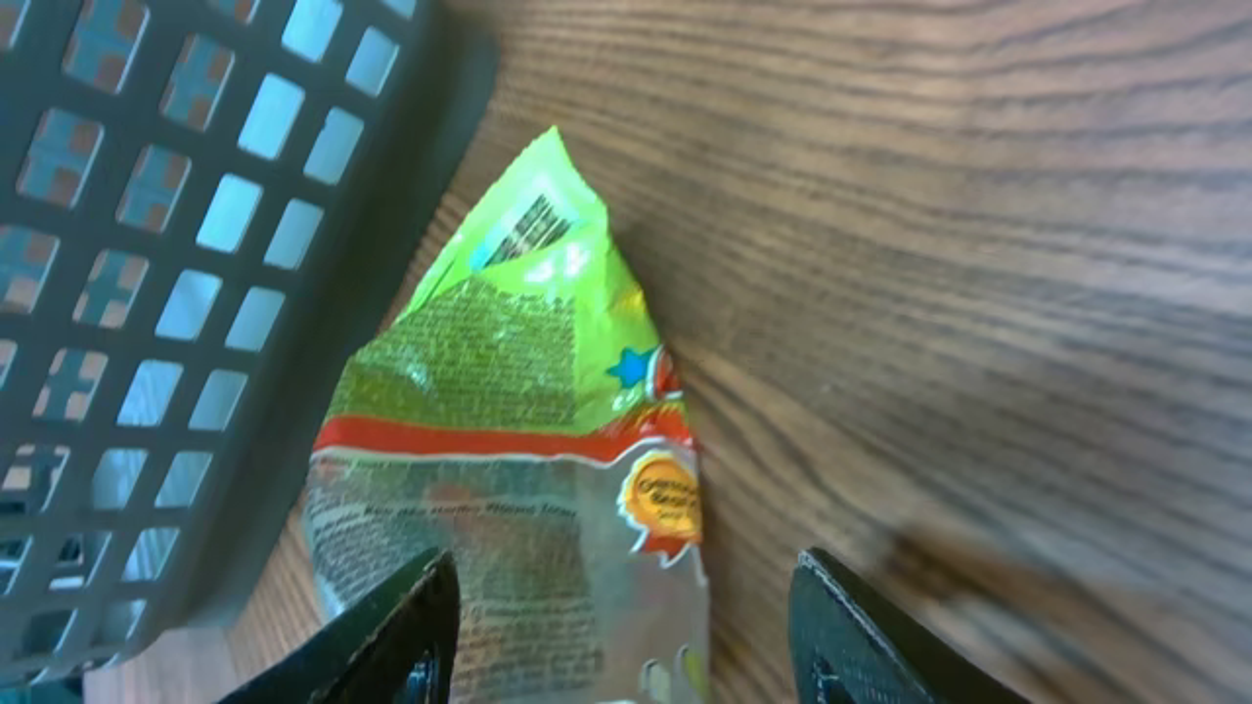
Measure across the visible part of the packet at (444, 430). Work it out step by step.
Real size ≈ 8.6 cm
Opposite edges: (316, 442), (682, 409)
Apparent size = √((682 − 316)² + (442 − 409)²) = 367 px
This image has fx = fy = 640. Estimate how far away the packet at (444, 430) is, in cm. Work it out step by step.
Distance = focal length × real size ÷ apparent size = 640 × 8.6 ÷ 367 = 15.0 cm
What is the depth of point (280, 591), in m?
0.288
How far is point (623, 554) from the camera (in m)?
0.134
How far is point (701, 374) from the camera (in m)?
0.166
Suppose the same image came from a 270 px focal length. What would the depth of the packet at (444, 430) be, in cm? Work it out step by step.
Distance = focal length × real size ÷ apparent size = 270 × 8.6 ÷ 367 = 6.3 cm
